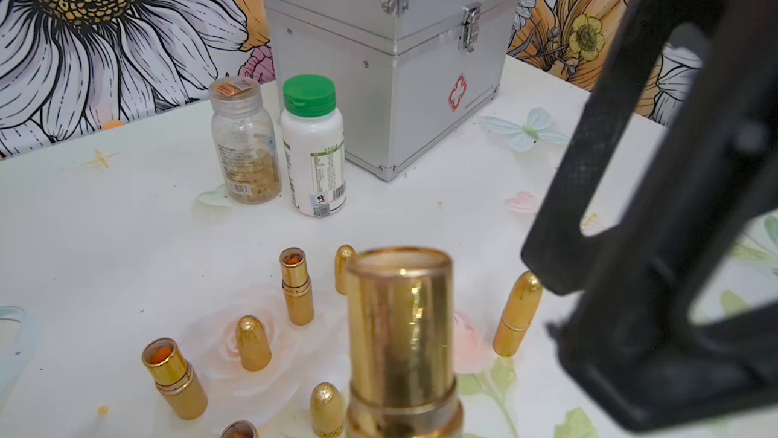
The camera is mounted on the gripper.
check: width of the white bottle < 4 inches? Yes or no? yes
